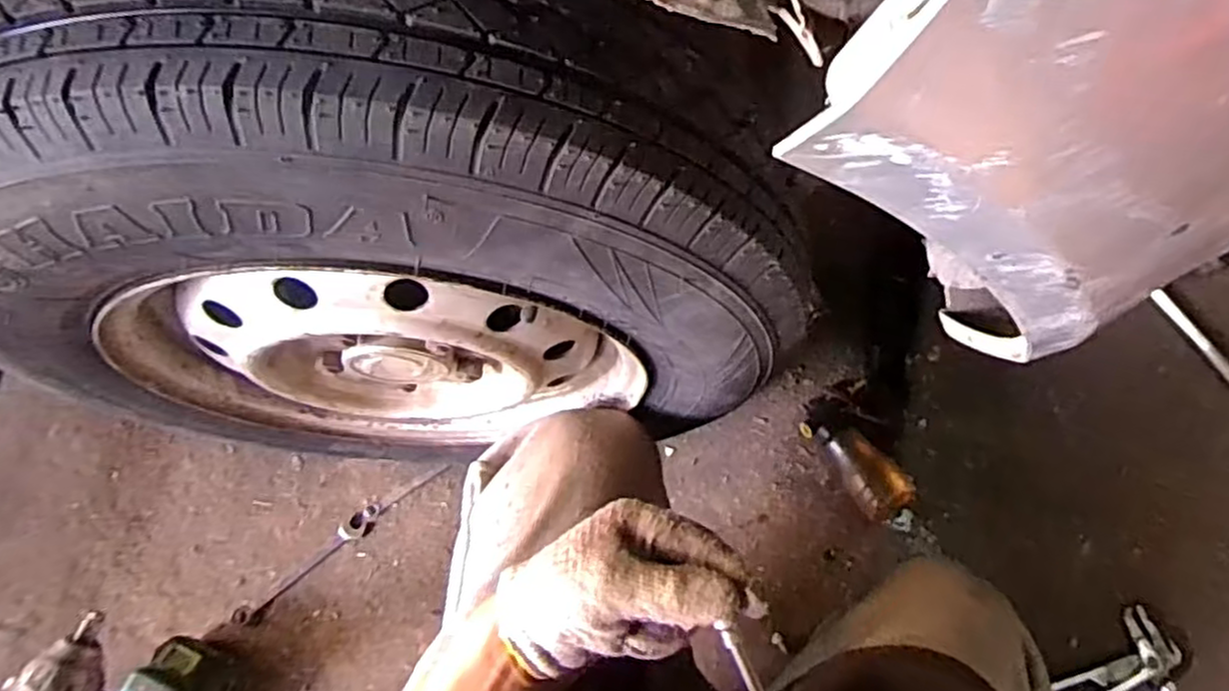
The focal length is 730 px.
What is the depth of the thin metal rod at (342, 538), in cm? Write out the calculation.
Edge pixels: (240, 625), (439, 467)
Real size ≈ 31.7 cm
Size in pixels = √((439 − 240)² + (625 − 467)²) = 254 px
Distance from the camera = focal length × real size ÷ size in pixels = 730 × 31.7 ÷ 254 = 91.1 cm
